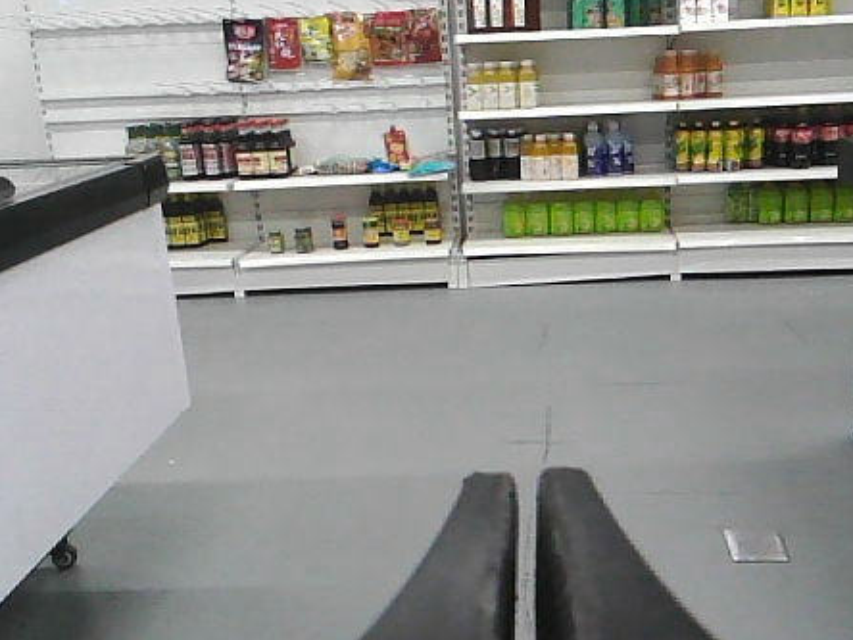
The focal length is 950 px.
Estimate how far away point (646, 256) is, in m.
3.85
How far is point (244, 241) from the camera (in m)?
4.22
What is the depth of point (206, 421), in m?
2.68
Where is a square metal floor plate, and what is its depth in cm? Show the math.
Pixel: (748, 544)
Endpoints: (729, 545), (786, 545)
Span in the image = 786 - 729 = 57 px
Real span ≈ 11.4 cm
Depth = focal length · real span / span in the image = 950 · 11.4 / 57 = 190.0 cm
